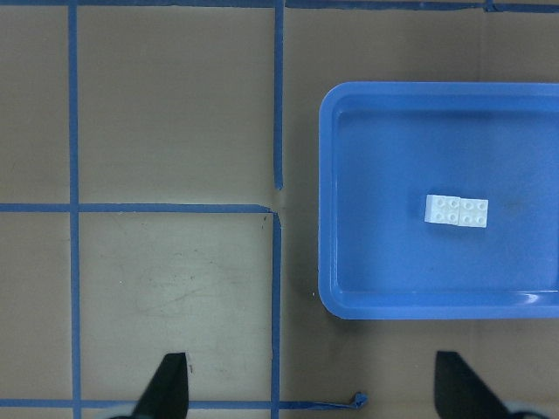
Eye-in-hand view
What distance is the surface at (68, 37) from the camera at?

18.5 in

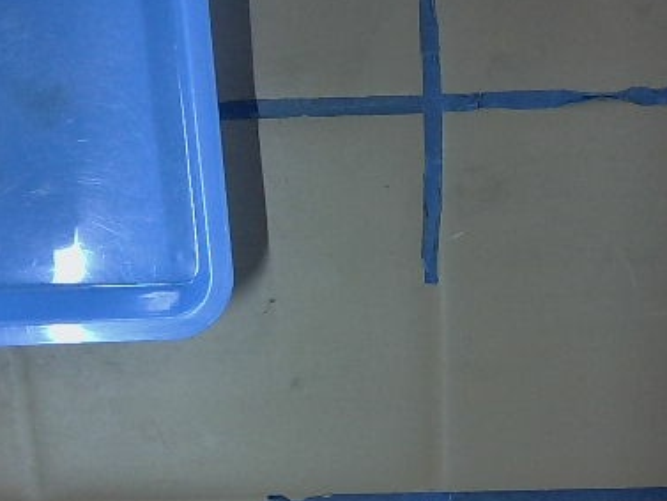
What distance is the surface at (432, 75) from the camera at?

17.2 in

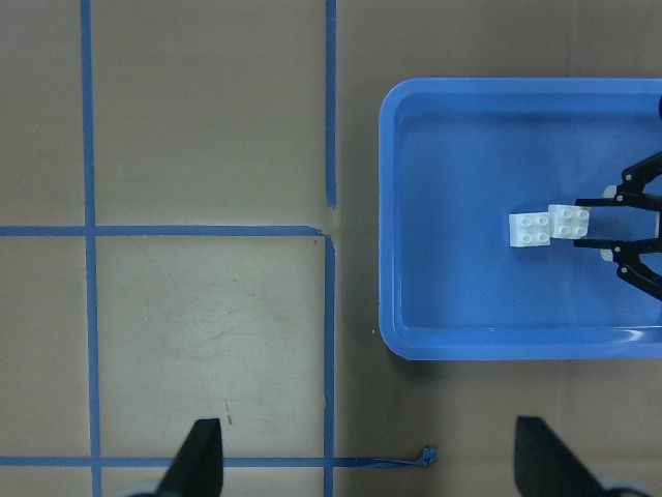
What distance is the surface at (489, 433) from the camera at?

19.6 in

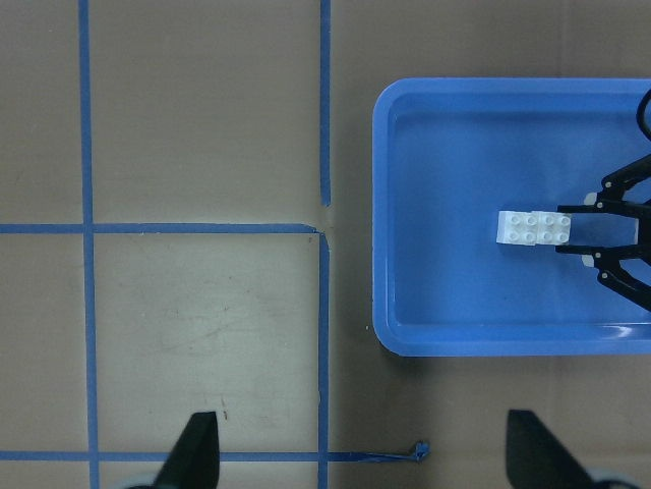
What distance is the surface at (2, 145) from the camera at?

18.6 in

